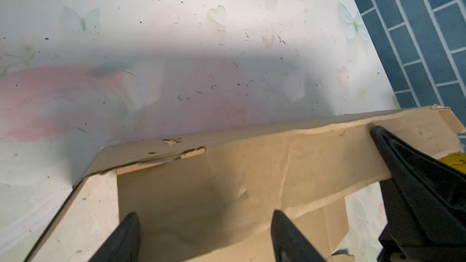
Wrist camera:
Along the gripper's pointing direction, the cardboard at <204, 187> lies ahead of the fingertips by 0.016 m.
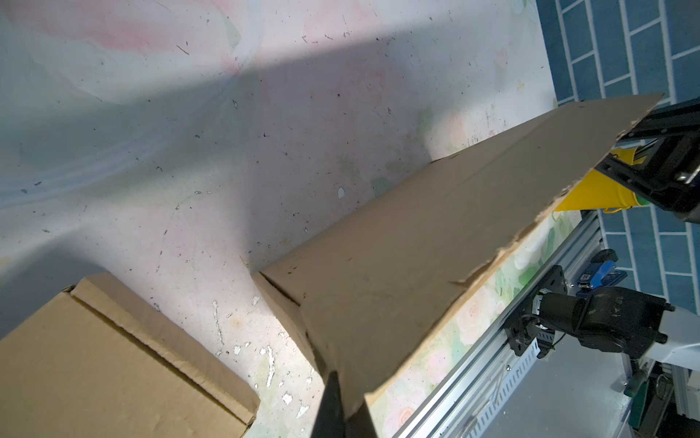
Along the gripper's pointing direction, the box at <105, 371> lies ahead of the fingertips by 0.049 m.
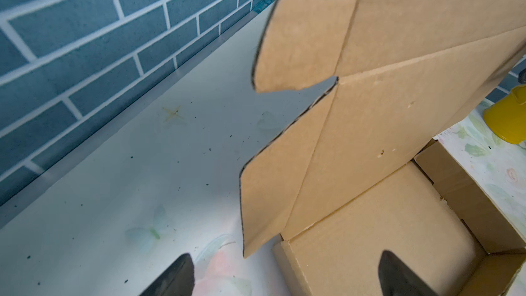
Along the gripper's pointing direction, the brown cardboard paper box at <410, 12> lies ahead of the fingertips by 0.033 m.
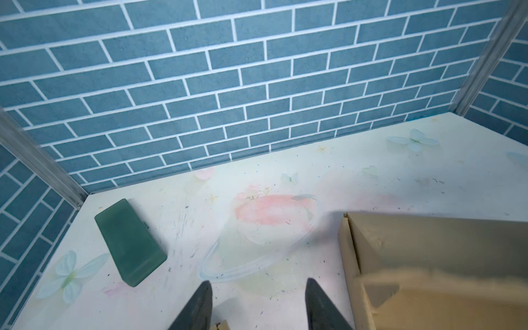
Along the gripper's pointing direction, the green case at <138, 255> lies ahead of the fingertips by 0.181 m.
